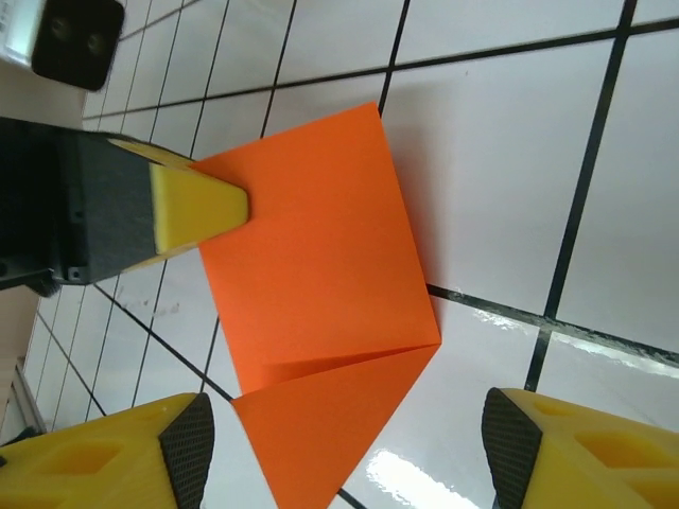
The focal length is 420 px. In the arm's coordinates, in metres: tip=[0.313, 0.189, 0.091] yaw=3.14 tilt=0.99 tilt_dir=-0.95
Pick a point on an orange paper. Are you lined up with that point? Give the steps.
Orange paper: at (319, 291)
Where the gripper would land if lowered straight down: (497, 398)
Offset right in the picture ≈ -0.057 m
Offset up in the picture ≈ 0.044 m
Picture right, in the arm's axes = (cos(yaw), sin(yaw)) = (cos(3.14), sin(3.14)) = (-1.000, 0.002)
Picture up, in the arm's axes = (-sin(yaw), cos(yaw)) = (-0.002, -1.000)
Move = offset right * picture right + offset up * picture up = -0.057 * (-1.000, 0.002) + 0.044 * (-0.002, -1.000) = (0.057, -0.044) m
Target = tip + move = (0.313, 0.189) + (0.057, -0.044) = (0.370, 0.145) m
Distance to move = sqrt(0.057^2 + (-0.044)^2) = 0.072 m
Lined up (within 0.02 m)? 0.072 >= 0.02, so no
